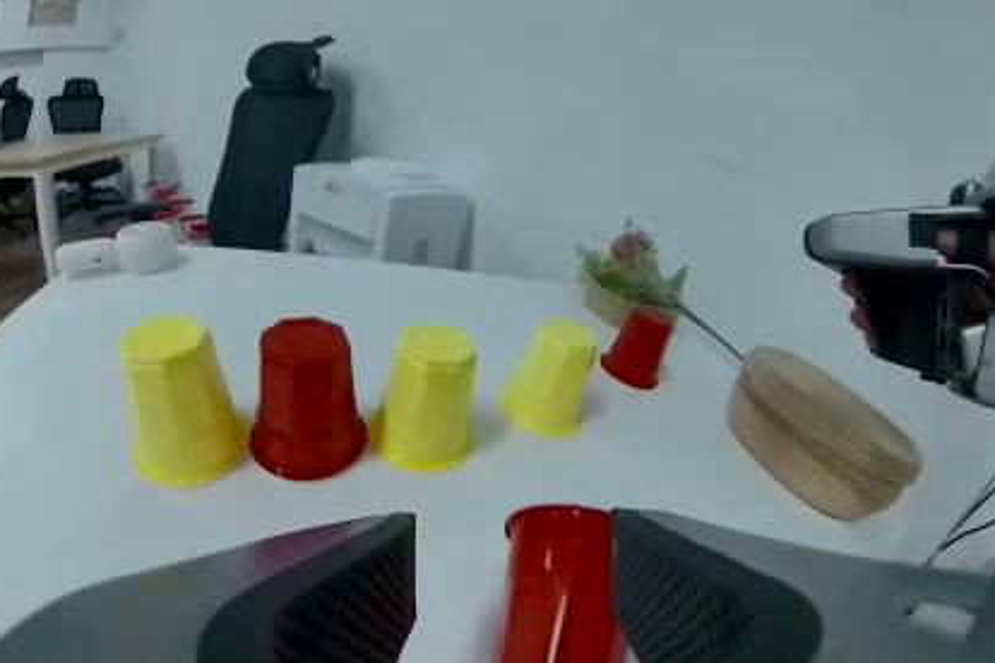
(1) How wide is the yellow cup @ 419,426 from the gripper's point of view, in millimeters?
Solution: 50 millimeters
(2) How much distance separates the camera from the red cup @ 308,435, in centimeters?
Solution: 17.8 centimeters
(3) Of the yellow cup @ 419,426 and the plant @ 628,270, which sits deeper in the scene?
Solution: the plant
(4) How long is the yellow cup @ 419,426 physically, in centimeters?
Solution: 9.1 centimeters
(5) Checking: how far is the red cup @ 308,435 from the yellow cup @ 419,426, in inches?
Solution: 2.5 inches
